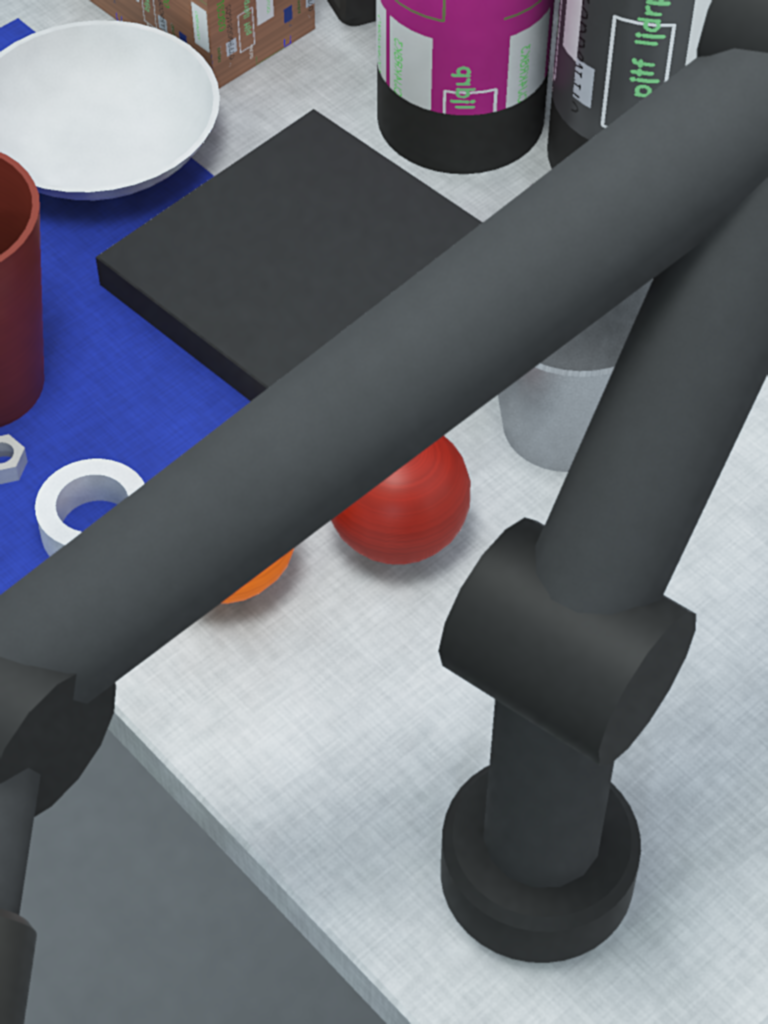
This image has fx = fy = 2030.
**Question:** Is the bowl located at [103, 107] at a shallower depth than the surface at [178, 528]?
[A] No [B] Yes
**Answer:** [A]

**Question:** Is the surface at [274, 44] at a shallower depth than the surface at [134, 670]?
[A] No [B] Yes
**Answer:** [A]

**Question:** Is the surface at [190, 90] at a shallower depth than the surface at [597, 452]?
[A] No [B] Yes
**Answer:** [A]

**Question:** Estimate depth: the surface at [376, 183].
[A] 52.7 centimetres [B] 100.4 centimetres
**Answer:** [B]

**Question:** What is the depth value of the surface at [291, 66]?
[A] 109.0 centimetres [B] 163.3 centimetres
**Answer:** [A]

**Question:** Say how far the surface at [291, 66] is from the bowl located at [103, 107].
[A] 10.5 centimetres [B] 7.0 centimetres [C] 15.6 centimetres [D] 4.7 centimetres
**Answer:** [A]

